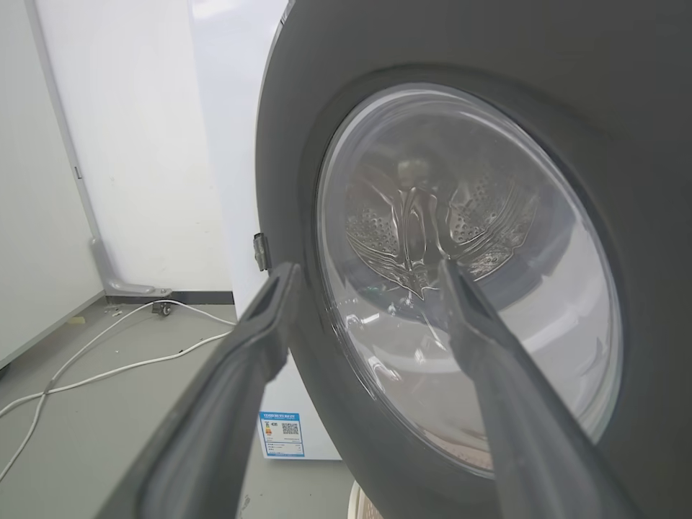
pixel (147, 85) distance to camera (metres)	0.980
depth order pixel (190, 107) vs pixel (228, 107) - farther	pixel (190, 107)
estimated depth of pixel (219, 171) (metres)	0.455
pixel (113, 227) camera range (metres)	1.175
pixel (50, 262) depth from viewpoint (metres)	1.040
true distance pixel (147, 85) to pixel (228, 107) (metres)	0.744
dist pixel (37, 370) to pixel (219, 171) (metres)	0.947
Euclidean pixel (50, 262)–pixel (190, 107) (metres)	0.584
